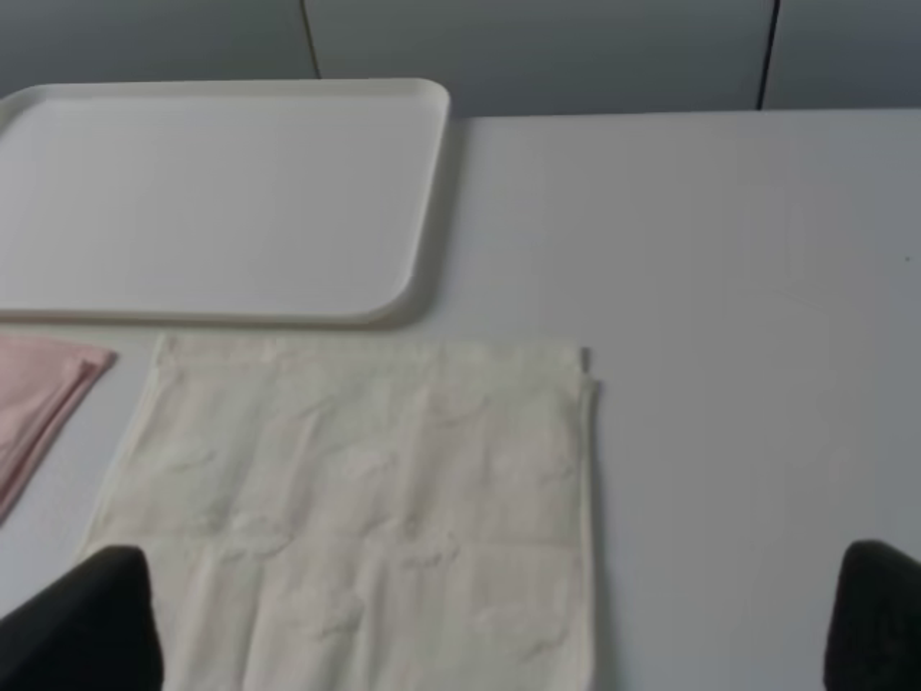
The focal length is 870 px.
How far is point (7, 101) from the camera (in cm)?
69.8
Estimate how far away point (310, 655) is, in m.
0.381
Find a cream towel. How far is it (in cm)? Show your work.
Location: (374, 506)
Edge pixels: (95, 512), (589, 512)
Apparent size = 589 - 95 = 494 px
Real size ~ 24.6 cm
Distance from the camera = focal length * real size / apparent size = 870 * 24.6 / 494 = 43.3 cm
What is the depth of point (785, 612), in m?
0.388
